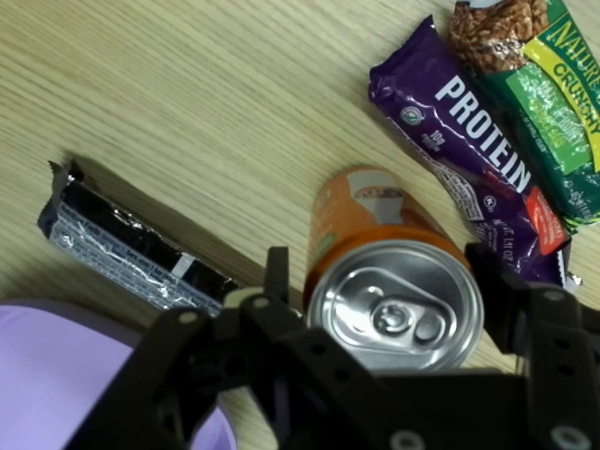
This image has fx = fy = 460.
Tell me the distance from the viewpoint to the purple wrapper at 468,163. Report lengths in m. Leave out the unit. 0.200
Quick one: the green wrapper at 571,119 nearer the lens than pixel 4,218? Yes.
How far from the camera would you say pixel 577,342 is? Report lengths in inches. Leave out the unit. 3.6
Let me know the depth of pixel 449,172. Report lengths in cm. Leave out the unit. 21.6
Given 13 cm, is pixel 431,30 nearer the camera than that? No.
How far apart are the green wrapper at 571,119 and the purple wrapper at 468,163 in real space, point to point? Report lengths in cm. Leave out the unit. 4.6
